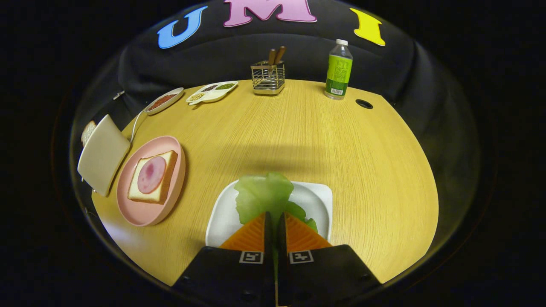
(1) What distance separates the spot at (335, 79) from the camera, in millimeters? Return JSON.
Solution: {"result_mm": 285}
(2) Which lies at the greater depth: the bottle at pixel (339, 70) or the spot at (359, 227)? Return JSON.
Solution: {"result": "bottle at pixel (339, 70)"}
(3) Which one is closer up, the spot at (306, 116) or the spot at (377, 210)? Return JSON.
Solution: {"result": "spot at (377, 210)"}
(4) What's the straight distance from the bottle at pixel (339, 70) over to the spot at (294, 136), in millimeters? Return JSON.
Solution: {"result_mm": 243}
